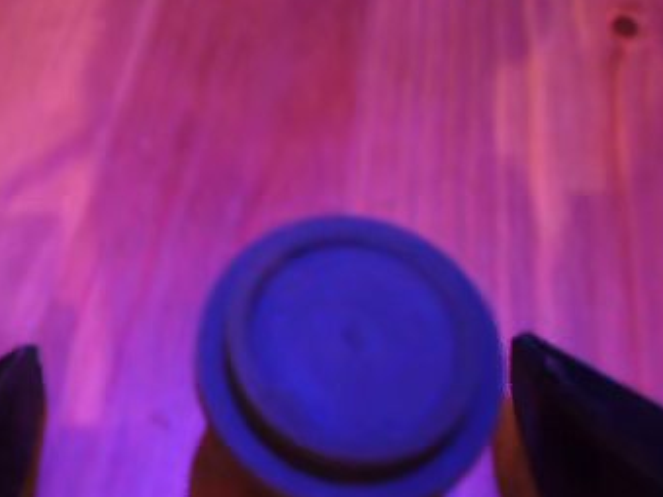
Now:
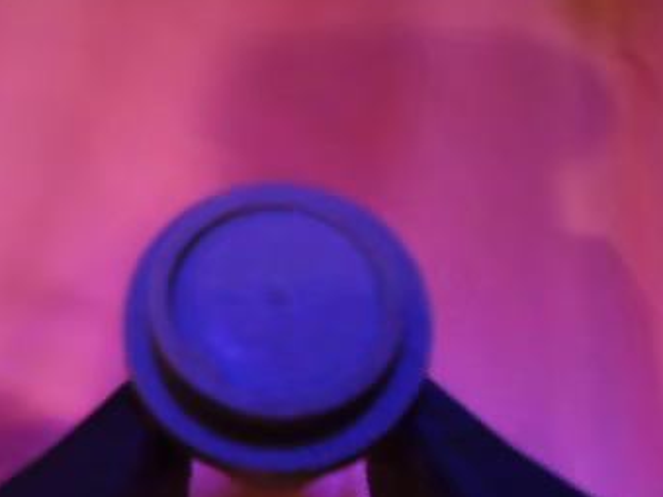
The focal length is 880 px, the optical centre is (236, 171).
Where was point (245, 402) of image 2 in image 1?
moved
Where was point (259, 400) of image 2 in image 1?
moved
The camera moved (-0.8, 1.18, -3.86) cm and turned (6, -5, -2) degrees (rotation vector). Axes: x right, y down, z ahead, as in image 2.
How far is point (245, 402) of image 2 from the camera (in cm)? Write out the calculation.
In image 1: it moved, so can't triangulate
Depth: about 9.0 cm
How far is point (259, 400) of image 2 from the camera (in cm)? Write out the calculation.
In image 1: it moved, so can't triangulate
Depth: about 9.0 cm
